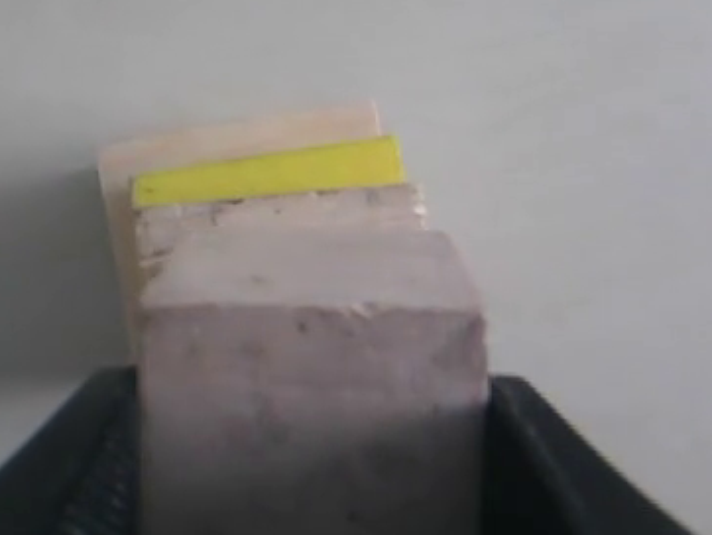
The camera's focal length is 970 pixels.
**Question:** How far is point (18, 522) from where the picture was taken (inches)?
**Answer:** 3.2 inches

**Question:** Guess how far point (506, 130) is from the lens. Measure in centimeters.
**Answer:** 36.2 centimeters

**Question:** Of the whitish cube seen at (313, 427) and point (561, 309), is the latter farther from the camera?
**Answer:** Yes

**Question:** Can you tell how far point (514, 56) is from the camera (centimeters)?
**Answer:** 36.0 centimeters

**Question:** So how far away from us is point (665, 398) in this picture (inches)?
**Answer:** 14.8 inches

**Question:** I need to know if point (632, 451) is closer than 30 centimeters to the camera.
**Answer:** No

